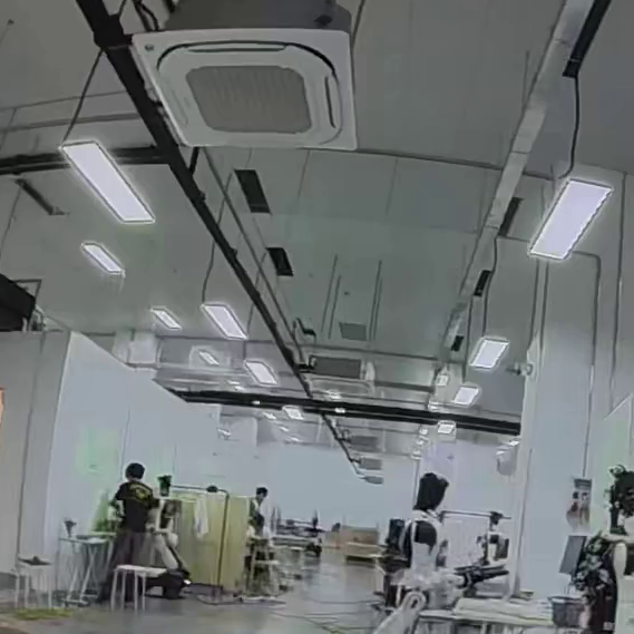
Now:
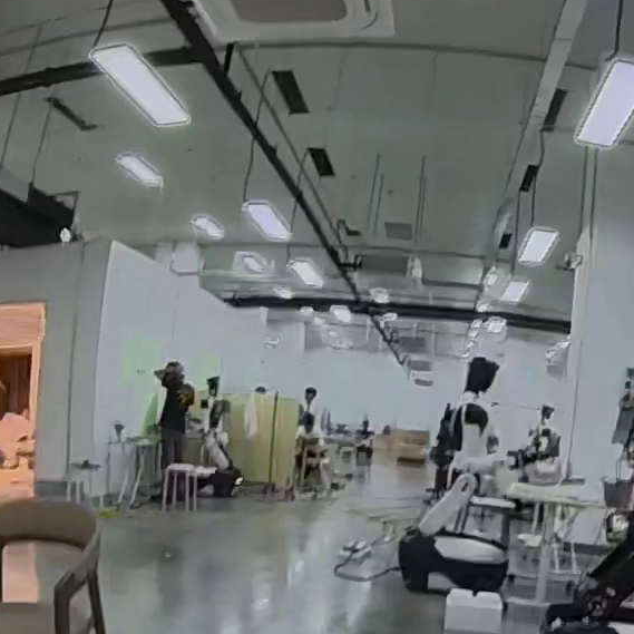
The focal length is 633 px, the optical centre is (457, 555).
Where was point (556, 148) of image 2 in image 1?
[510, 256]
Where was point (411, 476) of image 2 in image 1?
[359, 576]
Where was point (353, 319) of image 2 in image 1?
[305, 417]
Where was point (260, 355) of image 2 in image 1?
[212, 448]
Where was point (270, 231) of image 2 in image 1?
[226, 329]
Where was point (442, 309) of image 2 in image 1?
[394, 410]
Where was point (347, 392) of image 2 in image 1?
[297, 489]
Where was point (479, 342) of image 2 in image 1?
[430, 445]
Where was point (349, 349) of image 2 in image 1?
[300, 444]
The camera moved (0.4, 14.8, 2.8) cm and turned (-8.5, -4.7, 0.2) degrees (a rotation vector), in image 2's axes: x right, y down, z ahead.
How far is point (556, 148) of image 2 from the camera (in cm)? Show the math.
Same point in image 1: (510, 256)
Lens distortion: too large to triangulate
Estimated depth: about 615.5 cm
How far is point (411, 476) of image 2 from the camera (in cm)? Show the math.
Same point in image 1: (359, 576)
Lens distortion: small
With the camera's turn undone = (359, 576) rotated by (8.5, 4.7, -0.2) degrees = (411, 482)
Disparity in y = 482 - 476 = 6 px, too small to triangulate
Estimated depth: about 741.8 cm
